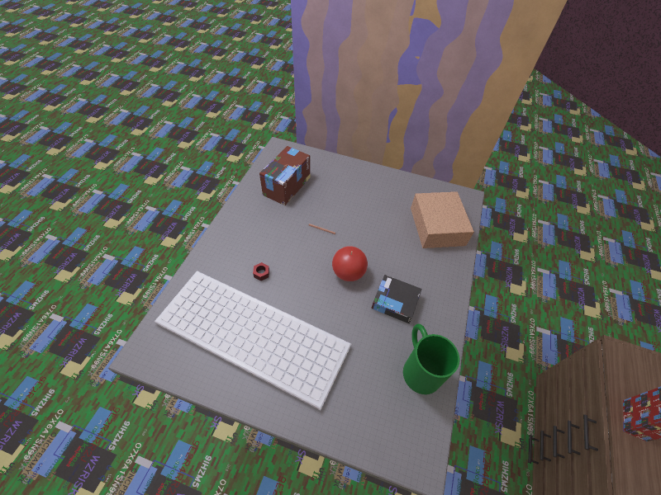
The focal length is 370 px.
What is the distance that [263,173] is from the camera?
2.849 ft

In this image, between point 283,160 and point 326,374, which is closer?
point 326,374

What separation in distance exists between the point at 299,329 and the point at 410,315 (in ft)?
0.71

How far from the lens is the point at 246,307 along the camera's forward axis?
0.73 metres

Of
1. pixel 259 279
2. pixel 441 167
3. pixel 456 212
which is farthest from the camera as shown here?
pixel 441 167

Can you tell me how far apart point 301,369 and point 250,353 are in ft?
0.32

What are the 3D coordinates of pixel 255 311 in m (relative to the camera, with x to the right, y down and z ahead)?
(-0.147, 0.126, 0.727)

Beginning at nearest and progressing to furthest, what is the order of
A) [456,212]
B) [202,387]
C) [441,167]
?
[202,387] < [456,212] < [441,167]

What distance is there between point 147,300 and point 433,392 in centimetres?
152.9

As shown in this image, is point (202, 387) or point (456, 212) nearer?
point (202, 387)

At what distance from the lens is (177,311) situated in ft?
2.37

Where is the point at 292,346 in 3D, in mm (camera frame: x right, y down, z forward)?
(-70, 184, 687)

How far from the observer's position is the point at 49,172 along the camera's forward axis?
2238 mm

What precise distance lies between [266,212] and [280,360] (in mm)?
374

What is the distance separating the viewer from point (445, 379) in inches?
23.32

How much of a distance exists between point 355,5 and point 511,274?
154.5 cm

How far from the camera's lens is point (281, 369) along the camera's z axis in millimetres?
663

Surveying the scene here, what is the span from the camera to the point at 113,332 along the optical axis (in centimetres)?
166.3

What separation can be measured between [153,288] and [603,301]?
2.25 m

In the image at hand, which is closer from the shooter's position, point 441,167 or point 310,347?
point 310,347

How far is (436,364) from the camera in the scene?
0.69m

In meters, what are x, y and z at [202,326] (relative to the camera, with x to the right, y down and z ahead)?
(-0.245, 0.150, 0.702)

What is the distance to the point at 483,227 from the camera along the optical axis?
212.0 cm
